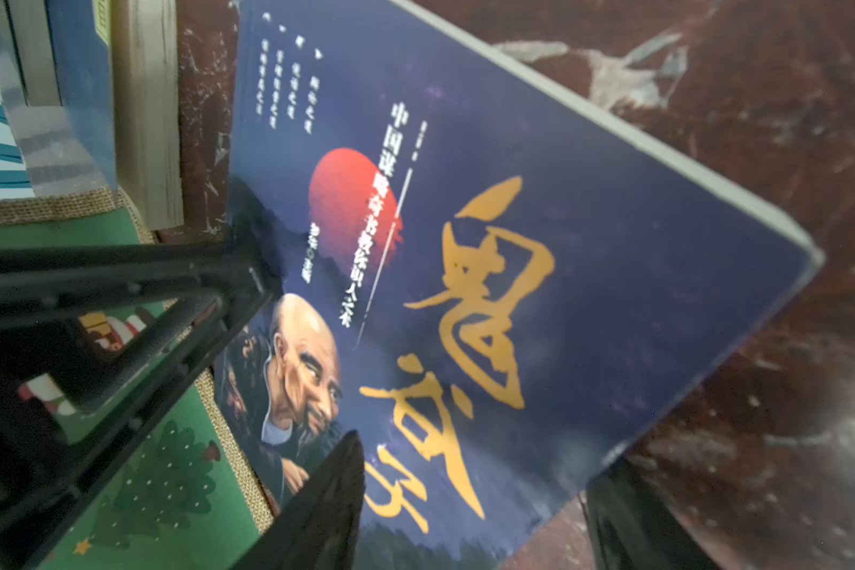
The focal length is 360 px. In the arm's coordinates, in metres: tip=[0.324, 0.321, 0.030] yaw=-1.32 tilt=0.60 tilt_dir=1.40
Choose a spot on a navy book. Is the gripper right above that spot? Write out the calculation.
Navy book: pixel (528, 273)
Where the gripper would land: (476, 444)
Offset right in the picture ≈ 0.012 m
Offset up in the picture ≈ 0.047 m
Picture right, in the arm's axes = (cos(yaw), sin(yaw)) = (cos(-1.32), sin(-1.32)) = (0.248, -0.969)
Picture up, in the arm's axes = (-sin(yaw), cos(yaw)) = (0.969, 0.248)
Move = offset right × picture right + offset up × picture up = 0.012 × (0.248, -0.969) + 0.047 × (0.969, 0.248) = (0.049, 0.000) m
Target = tip + move = (0.324, 0.321) + (0.049, 0.000) = (0.373, 0.321) m
Distance to move = √(0.049² + 0.000²) = 0.049 m
Lined up (within 0.02 m)? 0.049 ≥ 0.02, so no
